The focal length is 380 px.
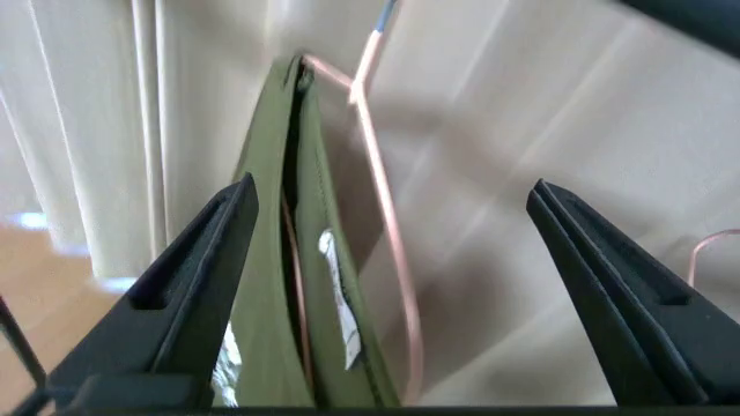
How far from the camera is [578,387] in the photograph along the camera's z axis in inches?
22.71
